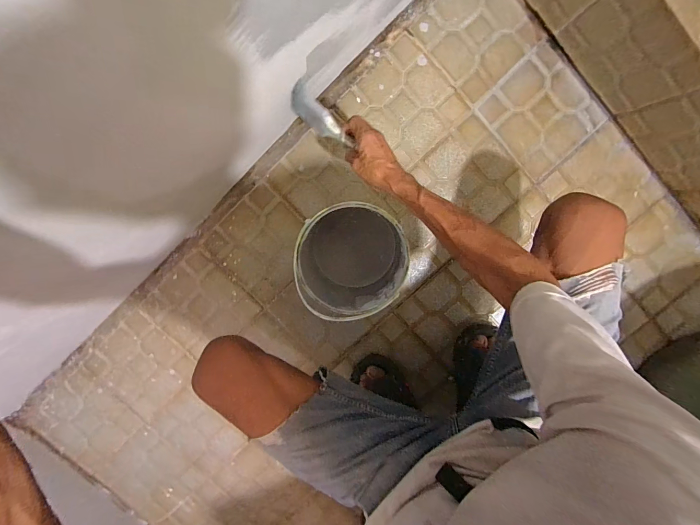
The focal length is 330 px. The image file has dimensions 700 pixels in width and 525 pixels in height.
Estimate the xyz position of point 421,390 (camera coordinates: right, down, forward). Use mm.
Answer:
(161, 287, 746)

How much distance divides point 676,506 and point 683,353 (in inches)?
30.88

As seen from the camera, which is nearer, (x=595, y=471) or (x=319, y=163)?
(x=595, y=471)

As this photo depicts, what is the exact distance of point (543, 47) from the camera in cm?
65.1

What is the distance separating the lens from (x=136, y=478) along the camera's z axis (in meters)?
0.82

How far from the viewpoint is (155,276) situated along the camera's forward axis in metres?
0.73

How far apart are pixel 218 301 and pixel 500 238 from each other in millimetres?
596

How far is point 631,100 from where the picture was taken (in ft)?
1.99

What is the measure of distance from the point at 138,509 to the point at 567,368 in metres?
1.04

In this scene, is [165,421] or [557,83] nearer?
[557,83]

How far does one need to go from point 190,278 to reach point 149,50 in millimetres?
545

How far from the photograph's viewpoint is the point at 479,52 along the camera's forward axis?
648mm

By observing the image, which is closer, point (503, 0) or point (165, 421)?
point (503, 0)

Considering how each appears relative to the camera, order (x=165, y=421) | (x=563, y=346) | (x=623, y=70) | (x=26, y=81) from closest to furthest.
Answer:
(x=26, y=81)
(x=563, y=346)
(x=623, y=70)
(x=165, y=421)

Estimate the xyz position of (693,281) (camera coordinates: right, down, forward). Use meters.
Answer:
(0.731, 0.039, 0.707)

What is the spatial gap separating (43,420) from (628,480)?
1.09 metres

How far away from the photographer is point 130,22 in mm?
240

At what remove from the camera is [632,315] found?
2.374 ft

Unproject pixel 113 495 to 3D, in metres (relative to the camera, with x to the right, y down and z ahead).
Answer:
(-0.588, 0.580, 0.825)

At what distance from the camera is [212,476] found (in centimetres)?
81.0

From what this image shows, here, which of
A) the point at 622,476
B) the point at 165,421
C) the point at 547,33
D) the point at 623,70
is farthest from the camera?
the point at 165,421

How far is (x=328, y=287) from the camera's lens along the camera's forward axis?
0.68 m

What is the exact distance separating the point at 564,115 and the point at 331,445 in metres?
0.76
